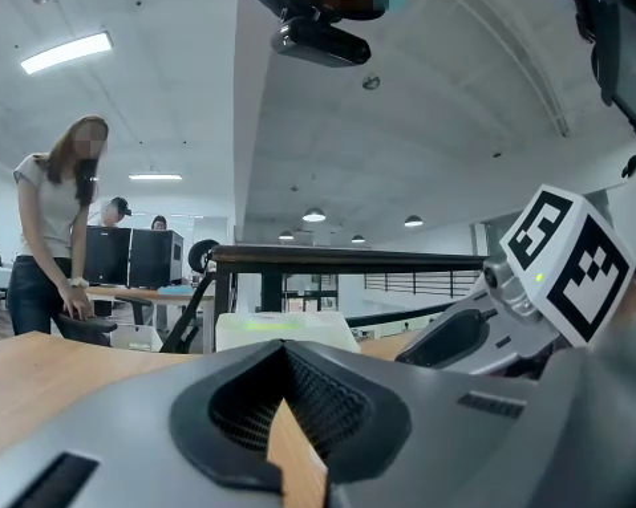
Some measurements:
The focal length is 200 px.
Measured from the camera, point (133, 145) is 2.55 metres away.
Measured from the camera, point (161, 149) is 2.91 metres away.
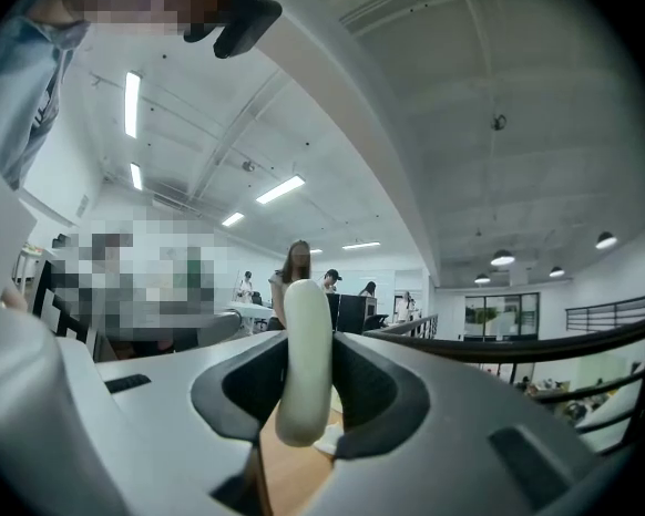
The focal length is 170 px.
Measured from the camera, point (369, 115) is 0.79 metres away.
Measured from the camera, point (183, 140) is 2.10 metres away.
